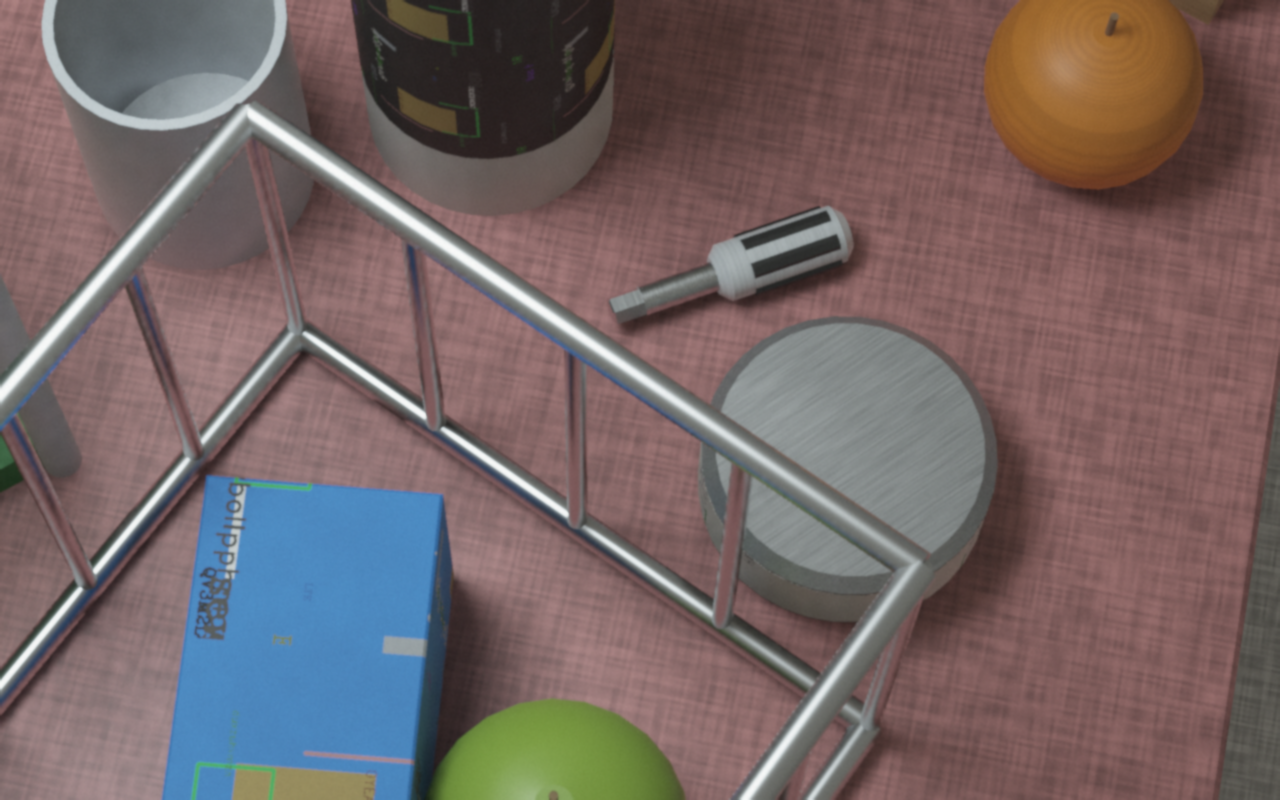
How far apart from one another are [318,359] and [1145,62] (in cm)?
25.8

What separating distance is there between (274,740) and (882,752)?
18.2 cm

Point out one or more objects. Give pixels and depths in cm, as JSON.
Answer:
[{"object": "screwdriver", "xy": [749, 264], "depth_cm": 90.5}]

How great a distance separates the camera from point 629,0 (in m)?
0.96

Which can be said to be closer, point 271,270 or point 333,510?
point 333,510

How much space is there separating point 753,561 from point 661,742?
5.9 cm

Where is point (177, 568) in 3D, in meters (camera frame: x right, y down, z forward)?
(-0.135, 0.049, 0.886)

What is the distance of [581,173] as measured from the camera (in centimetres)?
93.0

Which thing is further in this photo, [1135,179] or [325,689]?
[1135,179]

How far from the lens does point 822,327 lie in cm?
87.9

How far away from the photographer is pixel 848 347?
0.88 m

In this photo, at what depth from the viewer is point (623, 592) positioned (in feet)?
2.91

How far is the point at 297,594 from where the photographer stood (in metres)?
0.81

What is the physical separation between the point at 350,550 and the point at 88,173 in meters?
0.17

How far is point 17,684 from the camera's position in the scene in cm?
86.4

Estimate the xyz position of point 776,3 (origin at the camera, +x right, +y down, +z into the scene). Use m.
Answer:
(0.043, -0.125, 0.957)

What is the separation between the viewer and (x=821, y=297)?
3.020 feet
